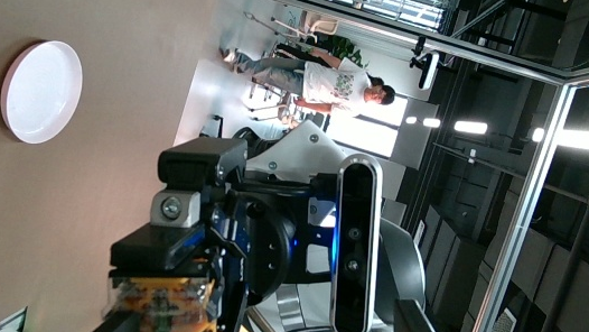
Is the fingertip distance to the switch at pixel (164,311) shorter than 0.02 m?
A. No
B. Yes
A.
